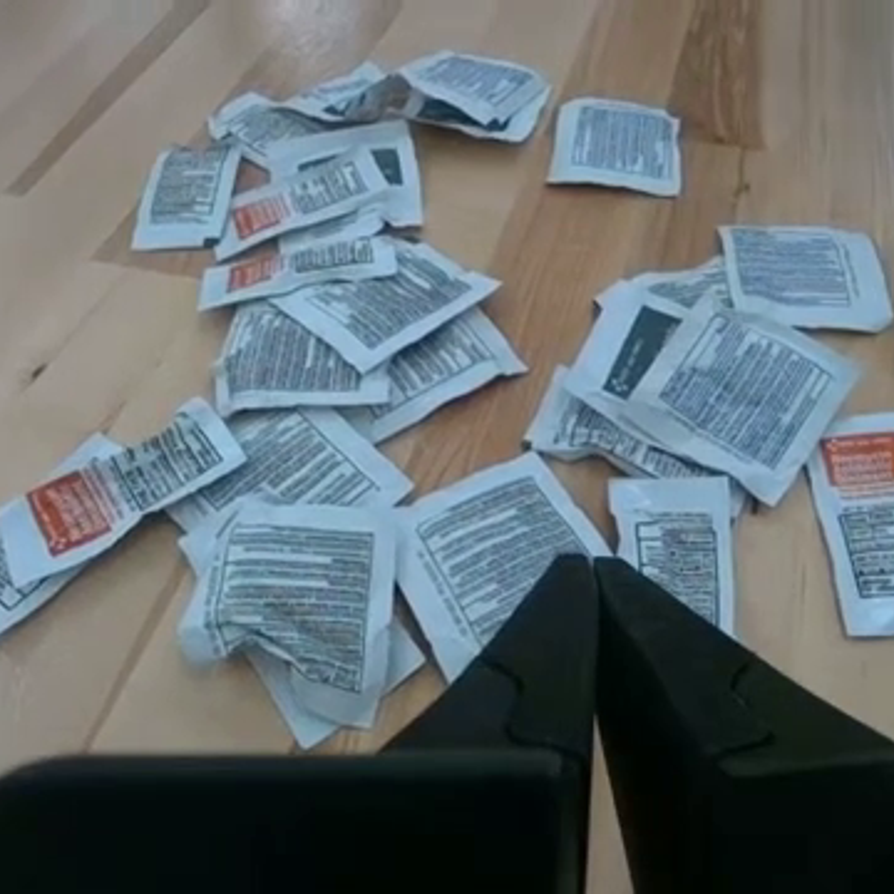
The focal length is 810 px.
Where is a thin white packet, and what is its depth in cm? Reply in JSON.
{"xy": [483, 532], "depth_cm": 20.2}
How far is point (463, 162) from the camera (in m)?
0.30
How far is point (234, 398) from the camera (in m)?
0.22
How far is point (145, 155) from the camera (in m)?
0.31
